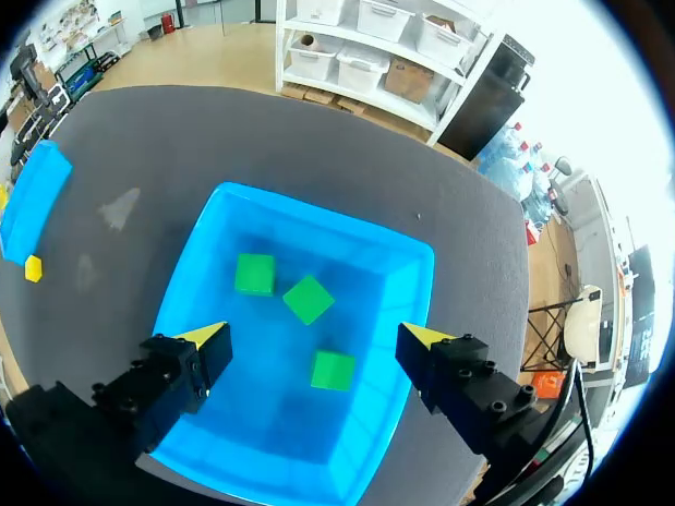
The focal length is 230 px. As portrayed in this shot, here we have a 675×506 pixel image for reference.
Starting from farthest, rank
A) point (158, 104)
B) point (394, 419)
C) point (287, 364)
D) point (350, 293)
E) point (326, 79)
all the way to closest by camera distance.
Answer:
1. point (326, 79)
2. point (158, 104)
3. point (350, 293)
4. point (287, 364)
5. point (394, 419)

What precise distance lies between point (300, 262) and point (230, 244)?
6.7cm

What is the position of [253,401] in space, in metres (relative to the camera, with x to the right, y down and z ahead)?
(-0.071, 0.132, 0.163)

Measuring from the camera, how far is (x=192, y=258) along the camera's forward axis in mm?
133

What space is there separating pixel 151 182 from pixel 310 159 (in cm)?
20.7

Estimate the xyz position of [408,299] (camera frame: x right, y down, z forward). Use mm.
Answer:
(53, 34, 163)

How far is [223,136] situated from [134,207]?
0.147 m

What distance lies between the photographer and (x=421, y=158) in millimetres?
284

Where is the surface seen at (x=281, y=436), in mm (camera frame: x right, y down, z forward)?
(-47, 168, 156)

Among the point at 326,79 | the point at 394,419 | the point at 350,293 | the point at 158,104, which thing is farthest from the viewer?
the point at 326,79

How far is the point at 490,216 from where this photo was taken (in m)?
0.280

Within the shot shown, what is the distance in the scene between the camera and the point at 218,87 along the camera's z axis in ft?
0.904

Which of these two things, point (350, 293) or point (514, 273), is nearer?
point (350, 293)

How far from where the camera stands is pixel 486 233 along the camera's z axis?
0.880 feet

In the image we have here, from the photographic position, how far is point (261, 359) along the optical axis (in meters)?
0.176

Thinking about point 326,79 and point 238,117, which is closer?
point 238,117

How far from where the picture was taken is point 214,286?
182mm

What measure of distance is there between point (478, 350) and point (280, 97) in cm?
37.0

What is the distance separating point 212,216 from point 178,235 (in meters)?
0.097

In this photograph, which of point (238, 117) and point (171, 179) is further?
point (238, 117)

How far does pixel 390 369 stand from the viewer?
147 millimetres

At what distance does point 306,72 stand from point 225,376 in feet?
4.976

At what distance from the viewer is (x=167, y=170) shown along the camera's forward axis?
21.7 centimetres
